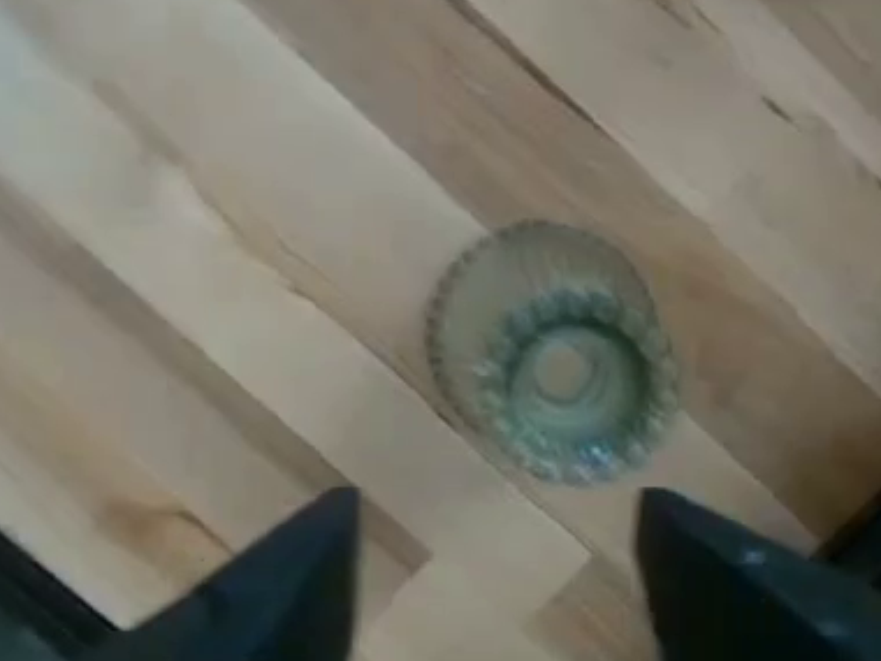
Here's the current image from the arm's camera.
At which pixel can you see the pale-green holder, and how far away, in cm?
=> (x=555, y=383), 24 centimeters
